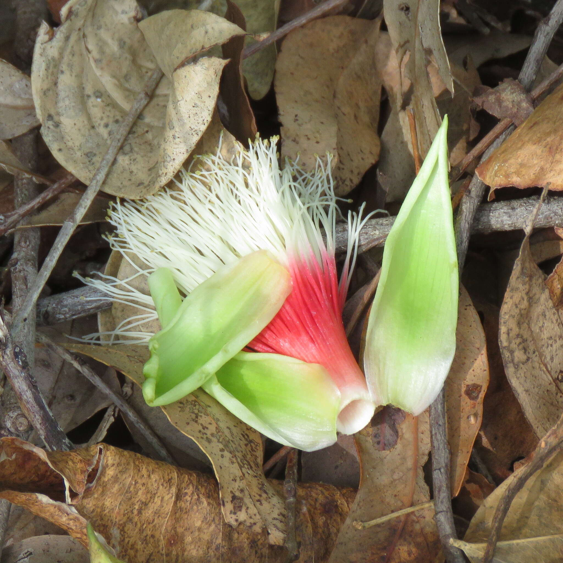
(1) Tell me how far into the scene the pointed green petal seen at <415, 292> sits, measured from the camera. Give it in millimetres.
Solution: 142 mm
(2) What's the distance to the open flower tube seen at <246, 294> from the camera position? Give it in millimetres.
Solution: 147 mm
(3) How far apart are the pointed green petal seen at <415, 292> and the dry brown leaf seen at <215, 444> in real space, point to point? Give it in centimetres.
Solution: 4.6 cm
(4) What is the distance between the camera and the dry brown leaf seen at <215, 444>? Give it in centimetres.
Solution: 14.1 cm
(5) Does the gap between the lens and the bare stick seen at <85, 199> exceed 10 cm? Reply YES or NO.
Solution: YES
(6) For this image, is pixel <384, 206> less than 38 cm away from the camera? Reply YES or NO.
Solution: YES
